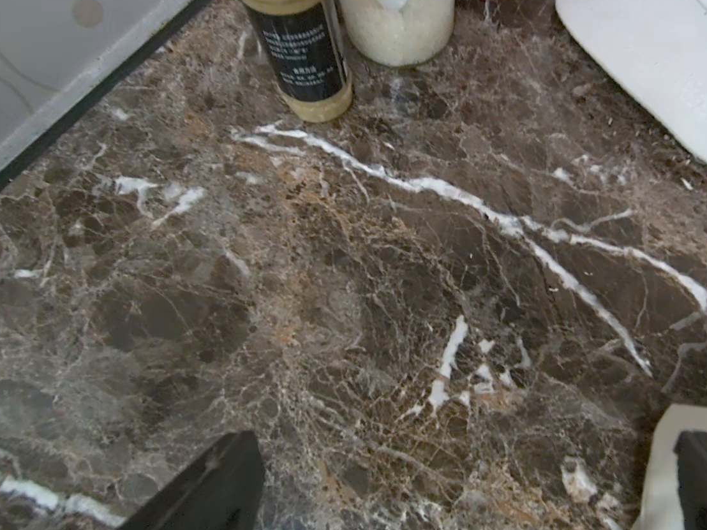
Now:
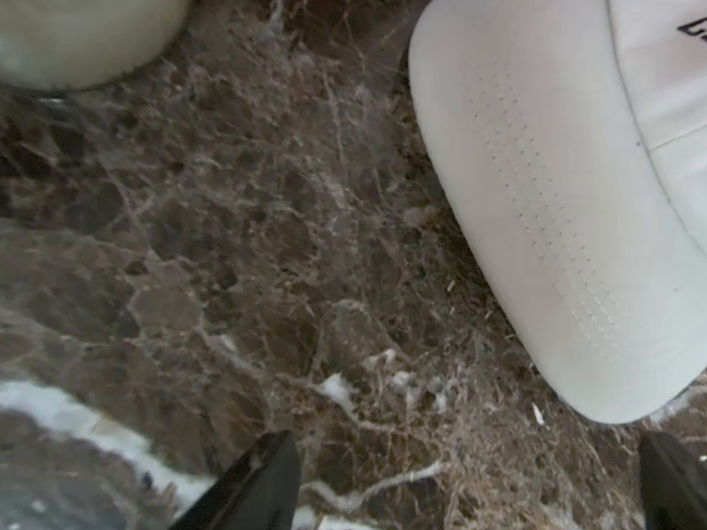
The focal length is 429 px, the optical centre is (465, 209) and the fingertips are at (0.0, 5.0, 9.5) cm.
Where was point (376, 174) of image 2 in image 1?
[553, 74]
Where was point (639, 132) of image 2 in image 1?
[704, 7]
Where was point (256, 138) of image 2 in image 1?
[492, 69]
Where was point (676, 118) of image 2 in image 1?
out of view
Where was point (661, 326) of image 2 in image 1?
out of view
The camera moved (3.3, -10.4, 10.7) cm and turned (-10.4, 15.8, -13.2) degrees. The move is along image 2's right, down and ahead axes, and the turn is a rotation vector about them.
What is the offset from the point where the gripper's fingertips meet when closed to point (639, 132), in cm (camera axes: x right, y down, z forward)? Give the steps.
Same point in image 1: (704, 7)
Lens distortion: small, but non-square pixels can throw off triangulation
Depth ≈ 15.3 cm
Right of the camera = (x - centre x) × depth / focal length = (639 - 465) × 15.3 / 429 = 6.2 cm
Down from the camera = (y - centre y) × depth / focal length = (132 - 209) × 15.3 / 429 = -2.7 cm
Offset = (right, down, depth) - fingertips = (6.2, -2.7, 15.3) - (0.0, 5.0, 9.5) = (6.2, -7.7, 5.8) cm
Is that point where the fingertips would close? no
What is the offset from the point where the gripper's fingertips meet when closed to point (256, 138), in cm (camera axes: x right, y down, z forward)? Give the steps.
Same point in image 1: (492, 69)
Lens distortion: small, but non-square pixels can throw off triangulation
Depth ≈ 12.7 cm
Right of the camera = (x - centre x) × depth / focal length = (256 - 465) × 12.7 / 429 = -6.2 cm
Down from the camera = (y - centre y) × depth / focal length = (138 - 209) × 12.7 / 429 = -2.1 cm
Offset = (right, down, depth) - fingertips = (-6.2, -2.1, 12.7) - (0.0, 5.0, 9.5) = (-6.2, -7.1, 3.2) cm
Is that point where the fingertips would close? no
